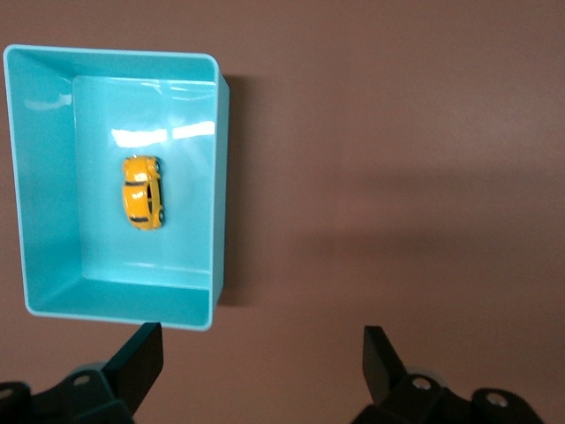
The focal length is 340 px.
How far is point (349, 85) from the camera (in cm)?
45.2
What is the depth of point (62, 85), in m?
0.453
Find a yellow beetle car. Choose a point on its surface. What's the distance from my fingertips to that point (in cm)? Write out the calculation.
Where the fingertips would meet: at (263, 345), depth ≈ 16.4 cm
Yellow beetle car: at (141, 193), depth ≈ 45.9 cm
Ahead = object depth − fingertip depth = 45.9 − 16.4 = 29.5 cm
Right of the fingertips ≈ -18.3 cm
Down from the fingertips ≈ -9.3 cm
Straight-line distance = √(ahead² + right² + down²) = √(29.5² + (-18.3)² + (-9.3)²) = 35.9 cm
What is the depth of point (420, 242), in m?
0.486
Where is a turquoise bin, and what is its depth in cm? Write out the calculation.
Location: (45, 177)
Opposite edges: (109, 320), (117, 51)
Size in pixels = √((117 − 109)² + (320 − 51)²) = 269 px
Physical size ≈ 31.8 cm
Depth = focal length × physical size ÷ size in pixels = 340 × 31.8 ÷ 269 = 40.2 cm
